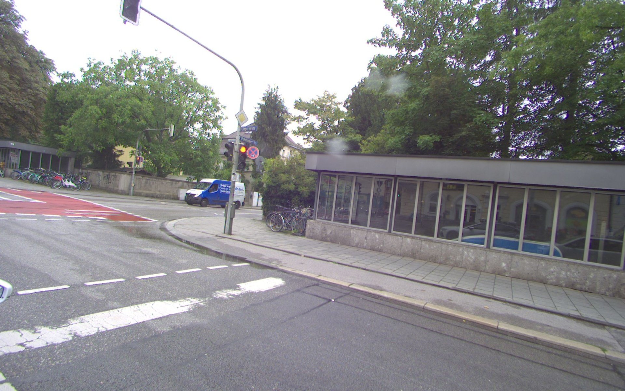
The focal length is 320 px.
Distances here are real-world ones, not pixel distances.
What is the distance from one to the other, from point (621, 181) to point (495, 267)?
3.30m

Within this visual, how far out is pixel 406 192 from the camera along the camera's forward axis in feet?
46.4

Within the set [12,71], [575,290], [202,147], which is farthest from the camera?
[12,71]

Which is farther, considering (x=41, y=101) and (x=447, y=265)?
(x=41, y=101)

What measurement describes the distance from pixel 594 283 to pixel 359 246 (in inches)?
241

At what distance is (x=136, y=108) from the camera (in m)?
25.6

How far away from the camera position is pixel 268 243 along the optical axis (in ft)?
32.6

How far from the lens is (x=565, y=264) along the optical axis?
26.4ft

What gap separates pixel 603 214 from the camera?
10.7m

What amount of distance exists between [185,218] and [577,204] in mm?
15863

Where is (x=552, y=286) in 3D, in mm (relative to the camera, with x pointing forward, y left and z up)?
(7927, -5881, -1956)

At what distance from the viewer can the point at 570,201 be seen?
11209 millimetres

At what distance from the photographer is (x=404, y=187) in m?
14.2

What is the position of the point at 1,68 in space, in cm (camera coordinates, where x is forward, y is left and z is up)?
(3507, 3417, 1419)

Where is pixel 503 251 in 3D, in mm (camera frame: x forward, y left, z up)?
(8740, -5154, -1243)

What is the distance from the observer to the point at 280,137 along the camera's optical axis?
48.6 m

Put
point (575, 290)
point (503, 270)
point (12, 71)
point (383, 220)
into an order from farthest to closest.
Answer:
point (12, 71), point (383, 220), point (503, 270), point (575, 290)

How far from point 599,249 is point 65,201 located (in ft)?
74.4

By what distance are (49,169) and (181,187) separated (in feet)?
37.9

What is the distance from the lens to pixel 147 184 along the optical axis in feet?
94.8

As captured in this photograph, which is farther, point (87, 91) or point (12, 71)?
point (12, 71)

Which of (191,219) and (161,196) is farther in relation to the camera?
(161,196)

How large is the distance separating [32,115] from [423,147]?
45.3 m
